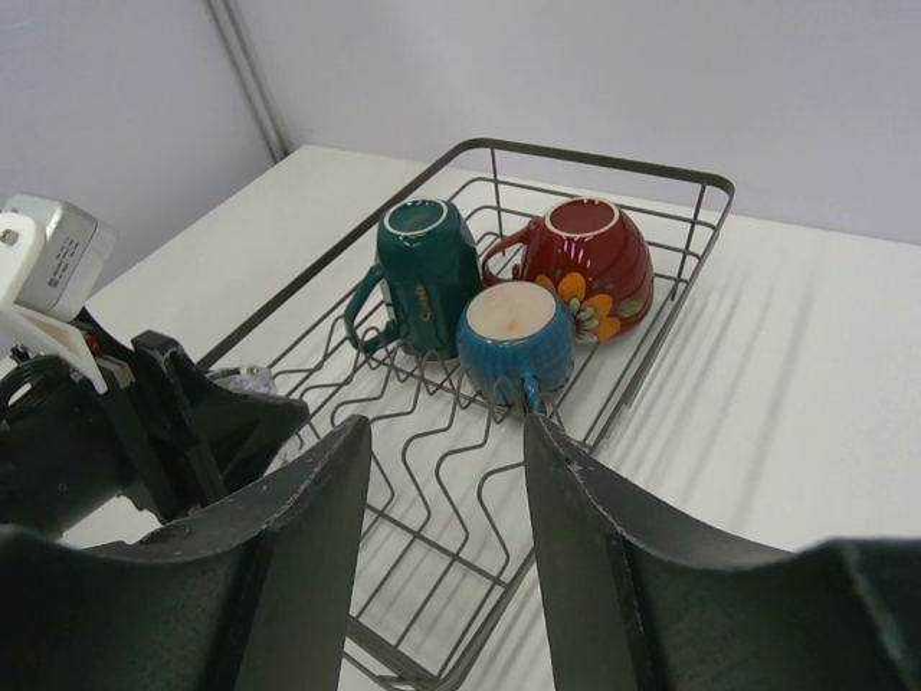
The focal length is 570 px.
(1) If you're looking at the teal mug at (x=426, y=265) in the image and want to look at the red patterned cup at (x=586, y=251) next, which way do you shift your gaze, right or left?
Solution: right
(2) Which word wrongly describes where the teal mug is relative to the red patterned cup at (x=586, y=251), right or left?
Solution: right
